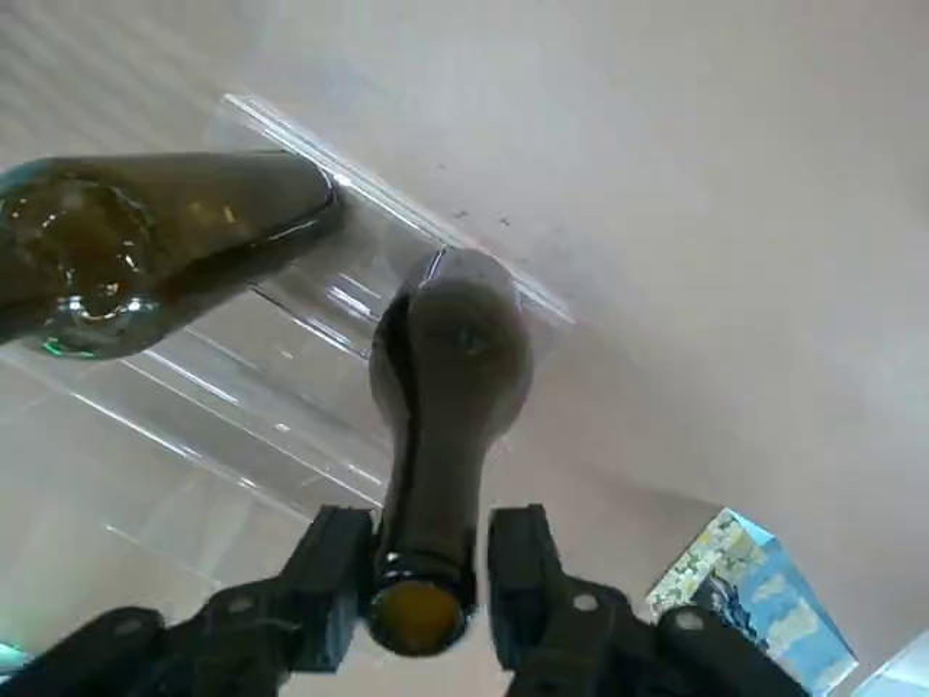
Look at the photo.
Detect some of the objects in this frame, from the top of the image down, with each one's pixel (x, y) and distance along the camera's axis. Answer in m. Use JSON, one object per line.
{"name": "clear plastic tray", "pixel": [283, 363], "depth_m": 0.456}
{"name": "blue patterned box", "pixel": [736, 569], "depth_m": 0.453}

